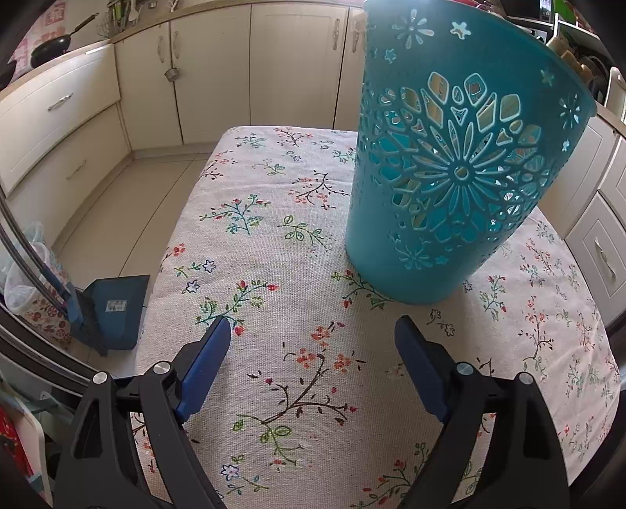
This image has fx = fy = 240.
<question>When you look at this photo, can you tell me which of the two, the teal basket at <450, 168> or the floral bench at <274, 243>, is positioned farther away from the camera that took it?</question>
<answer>The farther one is the floral bench.</answer>
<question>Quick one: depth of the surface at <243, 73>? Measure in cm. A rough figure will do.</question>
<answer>75 centimeters.</answer>
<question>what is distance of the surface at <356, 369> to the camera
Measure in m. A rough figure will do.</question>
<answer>It's 0.12 meters away.</answer>
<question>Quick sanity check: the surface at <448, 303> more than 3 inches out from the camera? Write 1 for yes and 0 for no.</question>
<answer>1</answer>
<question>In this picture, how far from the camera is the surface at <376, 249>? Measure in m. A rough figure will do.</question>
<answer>Close to 0.13 meters.</answer>
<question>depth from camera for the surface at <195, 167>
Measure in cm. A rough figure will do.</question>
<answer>The surface at <195, 167> sits about 99 centimeters away.</answer>
